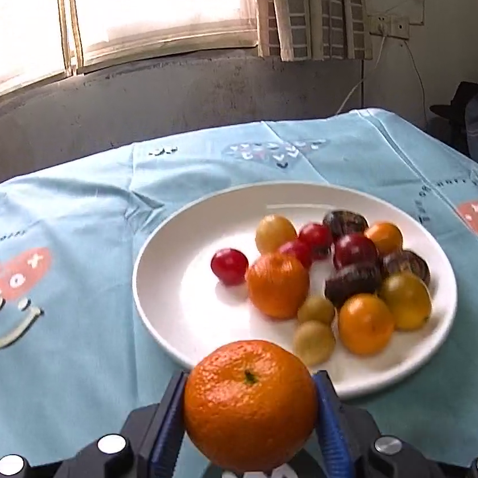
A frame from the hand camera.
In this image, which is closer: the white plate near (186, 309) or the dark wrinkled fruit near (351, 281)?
the dark wrinkled fruit
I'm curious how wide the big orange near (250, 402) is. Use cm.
approx. 4.1 cm
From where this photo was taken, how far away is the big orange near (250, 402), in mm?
approx. 94 mm
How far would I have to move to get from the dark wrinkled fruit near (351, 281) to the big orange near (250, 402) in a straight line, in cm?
approx. 15.6 cm
